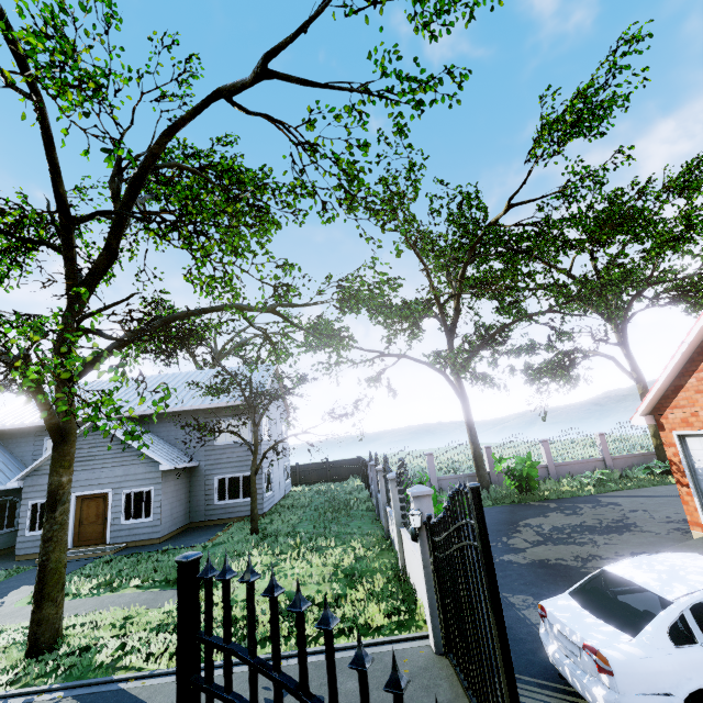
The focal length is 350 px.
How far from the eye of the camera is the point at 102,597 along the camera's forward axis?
9.91m

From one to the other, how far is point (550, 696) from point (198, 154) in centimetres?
1374

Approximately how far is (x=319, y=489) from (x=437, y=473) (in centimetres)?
892

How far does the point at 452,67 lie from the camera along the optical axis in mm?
6883

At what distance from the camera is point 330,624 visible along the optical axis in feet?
5.49

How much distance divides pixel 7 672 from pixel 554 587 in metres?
11.2

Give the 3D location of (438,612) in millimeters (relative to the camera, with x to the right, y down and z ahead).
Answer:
(1466, 4381, 5902)

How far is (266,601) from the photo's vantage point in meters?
8.30

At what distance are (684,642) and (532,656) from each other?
2411mm

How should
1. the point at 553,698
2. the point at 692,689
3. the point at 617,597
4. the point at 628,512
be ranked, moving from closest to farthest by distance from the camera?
the point at 692,689 → the point at 553,698 → the point at 617,597 → the point at 628,512

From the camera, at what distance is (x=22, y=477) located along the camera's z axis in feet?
51.2

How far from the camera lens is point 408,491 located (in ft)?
21.9

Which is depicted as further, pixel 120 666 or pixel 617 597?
pixel 120 666

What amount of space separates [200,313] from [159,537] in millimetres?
11512

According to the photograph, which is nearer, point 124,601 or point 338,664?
point 338,664

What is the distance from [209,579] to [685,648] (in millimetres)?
5151

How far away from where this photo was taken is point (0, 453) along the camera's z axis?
18188 millimetres

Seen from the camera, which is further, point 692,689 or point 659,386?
point 659,386

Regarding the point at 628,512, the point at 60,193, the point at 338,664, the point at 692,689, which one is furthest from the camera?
the point at 628,512

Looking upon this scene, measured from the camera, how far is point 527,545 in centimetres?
1056

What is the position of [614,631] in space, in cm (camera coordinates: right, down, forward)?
(310, 330, 415)

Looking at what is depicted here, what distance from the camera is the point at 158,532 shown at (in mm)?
15258

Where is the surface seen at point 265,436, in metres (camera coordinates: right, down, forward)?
(-5.07, 5.00, 20.66)
